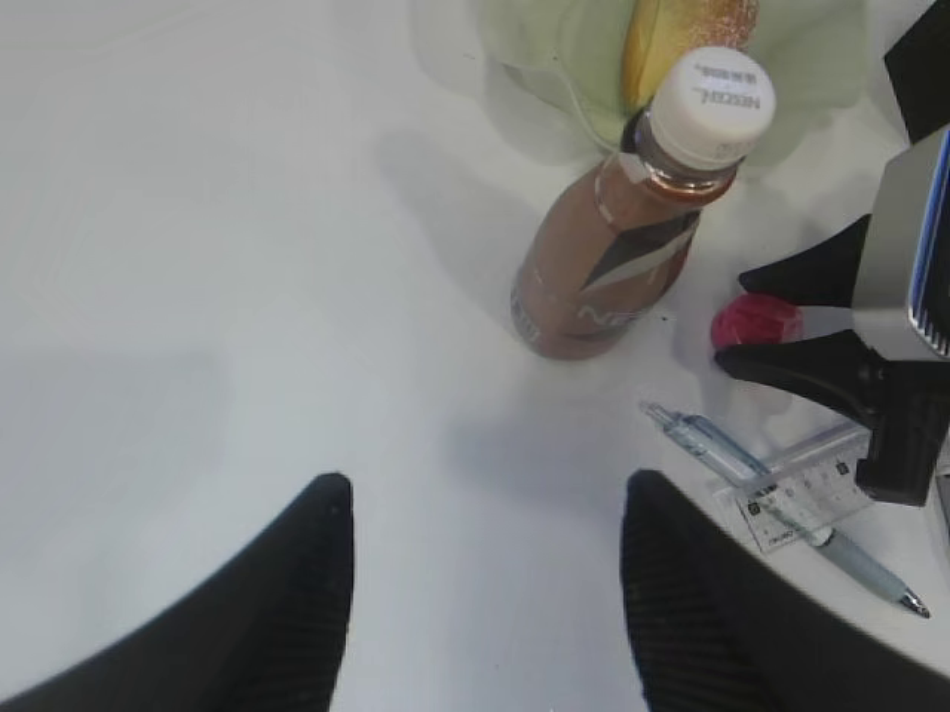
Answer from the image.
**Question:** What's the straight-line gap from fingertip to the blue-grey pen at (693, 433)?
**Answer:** 0.236 m

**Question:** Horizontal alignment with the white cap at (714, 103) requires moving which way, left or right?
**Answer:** Right

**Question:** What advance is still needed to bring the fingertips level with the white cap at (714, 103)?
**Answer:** 0.110 m

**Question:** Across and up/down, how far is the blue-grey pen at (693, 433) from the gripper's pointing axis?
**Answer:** Right: 0.096 m, down: 0.091 m

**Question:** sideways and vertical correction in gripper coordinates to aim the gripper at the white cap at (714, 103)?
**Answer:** Right: 0.062 m, up: 0.059 m

